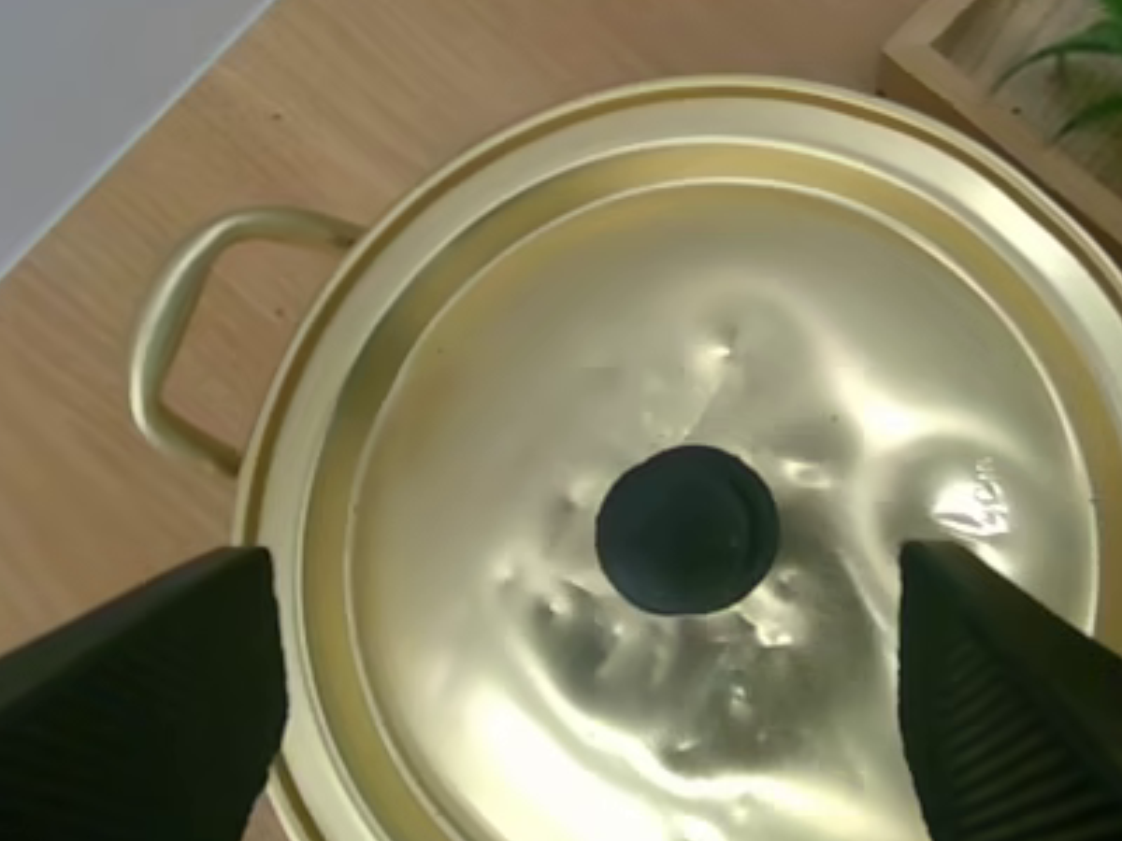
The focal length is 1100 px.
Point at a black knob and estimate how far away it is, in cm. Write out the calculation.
Pixel: (688, 520)
Edge pixels: (651, 460), (723, 605)
Size in the image = sqrt((723 - 651)^2 + (605 - 460)^2) = 162 px
Actual size: about 2.6 cm
Distance = focal length * actual size / size in the image = 1100 * 2.6 / 162 = 17.7 cm
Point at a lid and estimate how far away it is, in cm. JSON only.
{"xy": [618, 413], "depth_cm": 19.4}
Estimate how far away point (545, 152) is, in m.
0.207
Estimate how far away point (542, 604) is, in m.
0.189
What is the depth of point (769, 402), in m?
0.190
